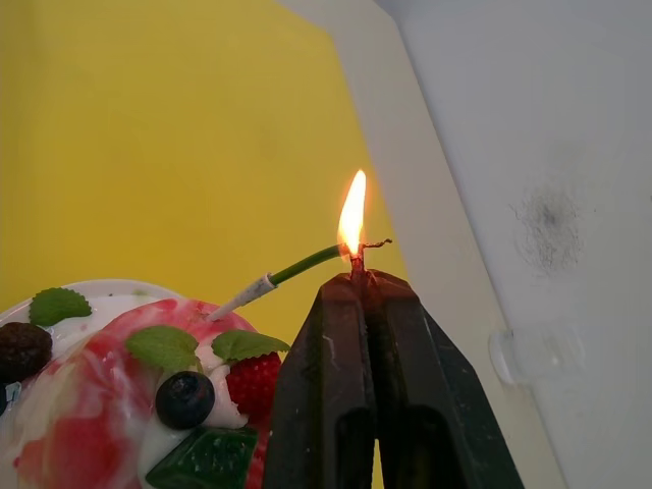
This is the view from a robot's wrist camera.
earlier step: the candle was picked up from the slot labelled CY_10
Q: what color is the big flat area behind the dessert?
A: yellow
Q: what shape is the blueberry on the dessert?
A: round
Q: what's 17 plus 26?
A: 43
Q: Estimate depth: the burning match at 359,260. [cm] No need to be exact.
A: Approx. 10 centimeters
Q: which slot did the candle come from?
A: CY_10
Q: Kindly provide the distance between the cake at 123,376 and the burning match at 359,260. [cm] No need to be exact.
A: Approx. 7 centimeters
Q: the depth at the cake at 123,376? [cm] No need to be exact.
A: Approx. 11 centimeters
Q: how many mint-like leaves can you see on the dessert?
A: three
Q: Point 446,132 is further than point 558,284 by how much? [cm] No need to be exact.
A: Approx. 12 centimeters
